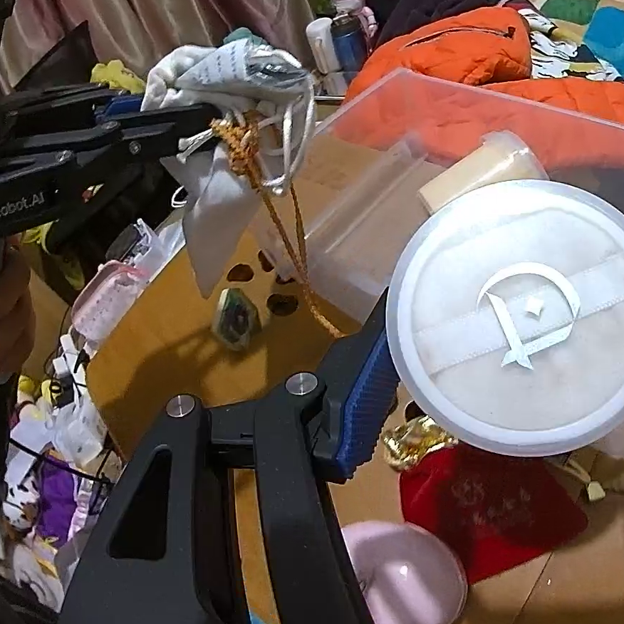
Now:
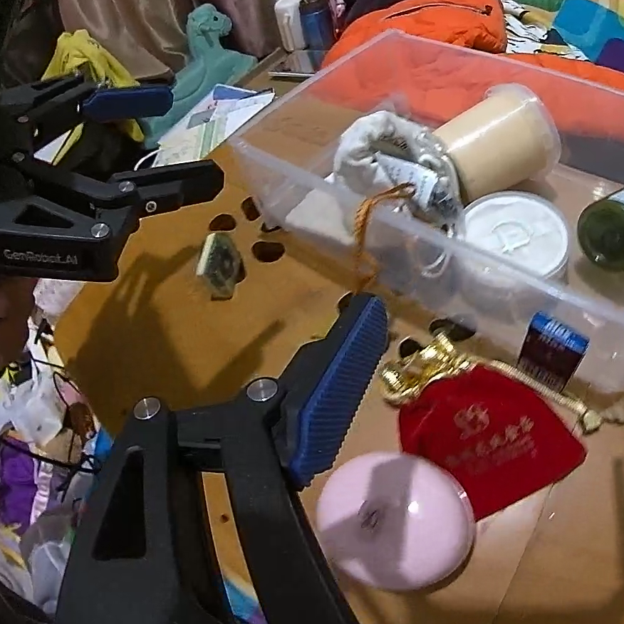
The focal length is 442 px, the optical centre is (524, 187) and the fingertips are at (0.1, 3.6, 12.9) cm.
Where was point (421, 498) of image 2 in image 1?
[410, 568]
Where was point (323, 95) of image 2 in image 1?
[343, 133]
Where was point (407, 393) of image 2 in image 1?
[407, 460]
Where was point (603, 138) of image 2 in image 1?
out of view
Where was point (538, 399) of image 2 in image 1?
[541, 468]
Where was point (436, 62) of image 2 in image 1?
[454, 95]
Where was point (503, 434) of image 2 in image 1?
[501, 505]
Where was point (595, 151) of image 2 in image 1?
[623, 182]
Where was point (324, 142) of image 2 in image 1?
[341, 185]
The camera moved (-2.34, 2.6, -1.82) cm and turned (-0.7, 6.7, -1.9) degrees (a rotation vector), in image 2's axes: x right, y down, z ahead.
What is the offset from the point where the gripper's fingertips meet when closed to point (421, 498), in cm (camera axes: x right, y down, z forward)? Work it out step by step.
In image 1: (410, 568)
Lens distortion: too large to triangulate
Depth ≈ 12.8 cm
Right of the camera ≈ -3.7 cm
Down from the camera ≈ 11.3 cm
From the fingertips = (right, down, depth) − fingertips = (-3.7, 11.3, 12.8) − (0.1, 3.6, 12.9) = (-3.8, 7.7, -0.1) cm
Between the fingers? no
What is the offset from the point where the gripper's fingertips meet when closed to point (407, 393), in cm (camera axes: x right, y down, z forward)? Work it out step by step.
In image 1: (407, 460)
Lens distortion: too large to triangulate
Depth ≈ 18.2 cm
Right of the camera ≈ -5.3 cm
Down from the camera ≈ 9.5 cm
From the fingertips = (right, down, depth) − fingertips = (-5.3, 9.5, 18.2) − (0.1, 3.6, 12.9) = (-5.4, 5.9, 5.3) cm
Between the fingers? no
